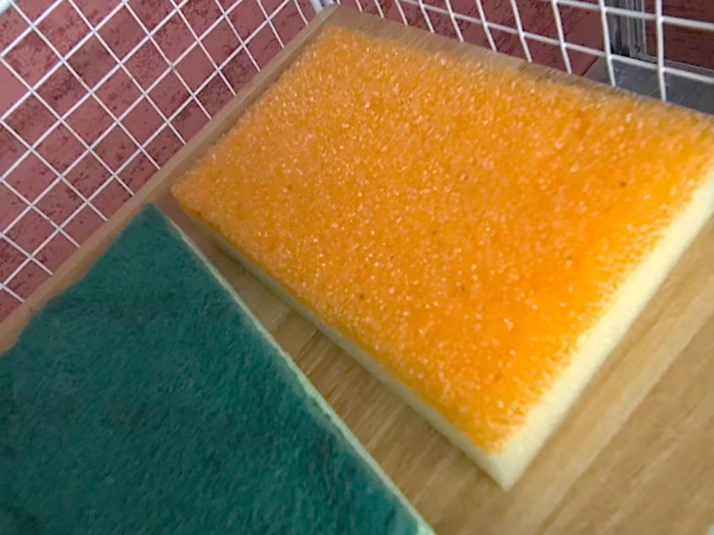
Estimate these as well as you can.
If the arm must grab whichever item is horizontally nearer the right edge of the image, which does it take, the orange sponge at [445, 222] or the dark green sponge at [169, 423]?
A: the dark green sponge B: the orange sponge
B: the orange sponge
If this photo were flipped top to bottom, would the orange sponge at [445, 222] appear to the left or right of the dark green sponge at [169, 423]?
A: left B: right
B: right
